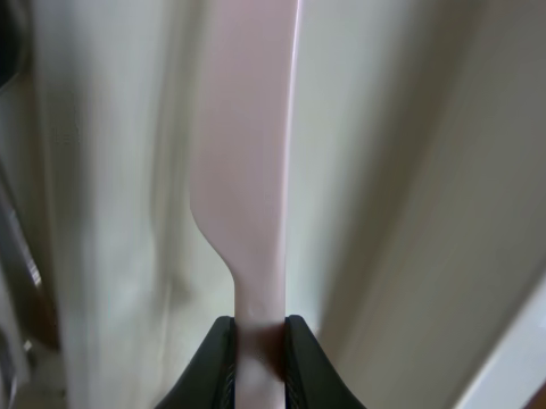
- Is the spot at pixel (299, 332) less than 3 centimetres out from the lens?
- No
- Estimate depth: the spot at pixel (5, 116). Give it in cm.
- 9.9 centimetres
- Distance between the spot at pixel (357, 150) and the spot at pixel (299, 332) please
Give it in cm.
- 6.0 centimetres
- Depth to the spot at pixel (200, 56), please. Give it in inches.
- 3.8 inches
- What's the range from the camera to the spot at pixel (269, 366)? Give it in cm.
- 9.1 centimetres
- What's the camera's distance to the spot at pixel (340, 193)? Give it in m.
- 0.123 metres
